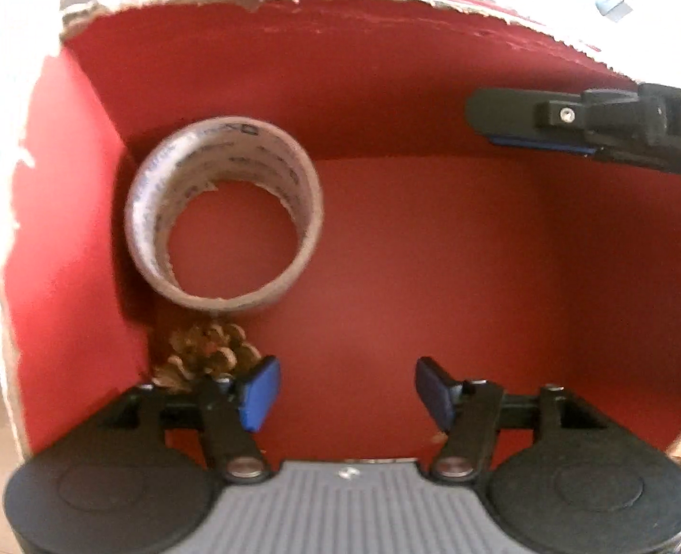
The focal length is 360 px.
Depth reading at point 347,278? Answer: 194 mm
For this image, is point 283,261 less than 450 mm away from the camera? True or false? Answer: True
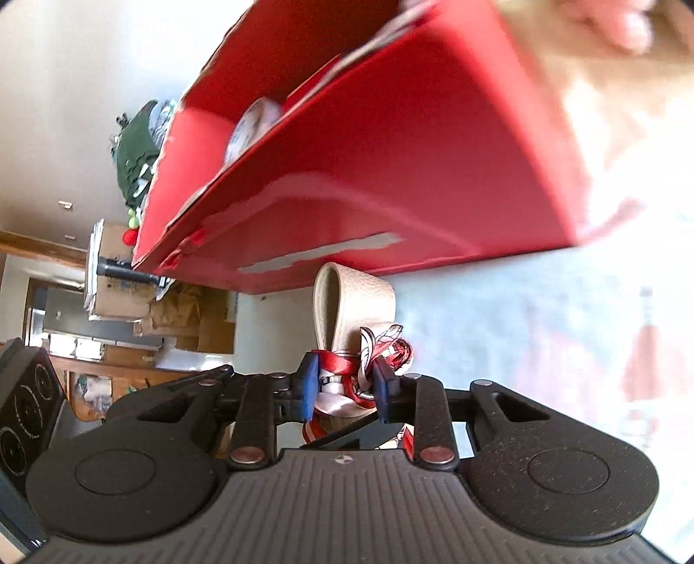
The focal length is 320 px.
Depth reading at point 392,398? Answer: 94 mm
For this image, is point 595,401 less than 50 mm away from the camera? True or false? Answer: False
